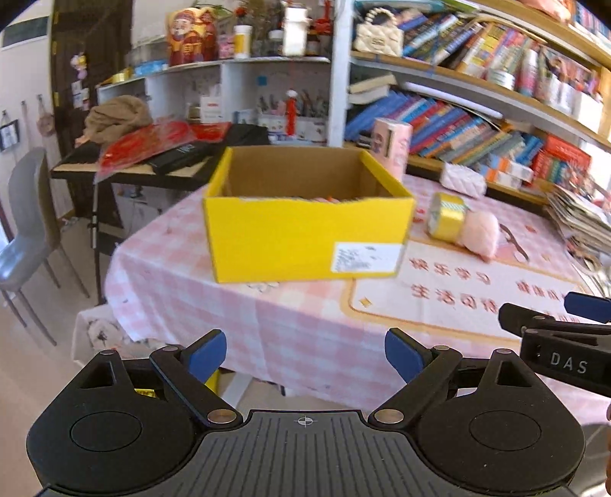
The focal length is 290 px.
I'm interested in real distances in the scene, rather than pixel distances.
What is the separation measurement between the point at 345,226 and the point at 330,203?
3.4 centimetres

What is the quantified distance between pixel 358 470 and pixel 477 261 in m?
0.47

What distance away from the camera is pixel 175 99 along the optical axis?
1.02 meters

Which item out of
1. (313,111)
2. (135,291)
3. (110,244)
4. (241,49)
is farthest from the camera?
(110,244)

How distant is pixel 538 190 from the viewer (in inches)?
26.23

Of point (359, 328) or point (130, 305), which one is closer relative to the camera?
point (359, 328)

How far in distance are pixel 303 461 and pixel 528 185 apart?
3.201ft

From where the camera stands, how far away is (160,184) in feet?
2.11

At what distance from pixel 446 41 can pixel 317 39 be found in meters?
0.38

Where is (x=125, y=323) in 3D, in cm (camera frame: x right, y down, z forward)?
(-35.9, 11.7, 47.2)

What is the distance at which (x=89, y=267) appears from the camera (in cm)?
139.1

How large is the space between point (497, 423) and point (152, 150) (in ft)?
2.97

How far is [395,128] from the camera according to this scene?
50.7 centimetres

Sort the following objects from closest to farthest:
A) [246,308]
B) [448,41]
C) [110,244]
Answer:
[246,308] → [448,41] → [110,244]

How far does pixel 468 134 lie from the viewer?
2.224ft

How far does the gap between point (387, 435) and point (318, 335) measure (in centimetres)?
27.4

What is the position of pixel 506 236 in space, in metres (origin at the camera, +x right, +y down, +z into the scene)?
(0.425, -0.058, 0.499)

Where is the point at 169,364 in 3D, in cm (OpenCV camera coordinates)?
(-4.5, 3.3, 8.2)

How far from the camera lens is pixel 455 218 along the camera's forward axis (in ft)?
1.33

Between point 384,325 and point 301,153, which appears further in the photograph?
point 301,153

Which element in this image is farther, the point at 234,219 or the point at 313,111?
the point at 313,111

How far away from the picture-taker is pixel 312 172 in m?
0.47

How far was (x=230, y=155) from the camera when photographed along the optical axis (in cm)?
43.6
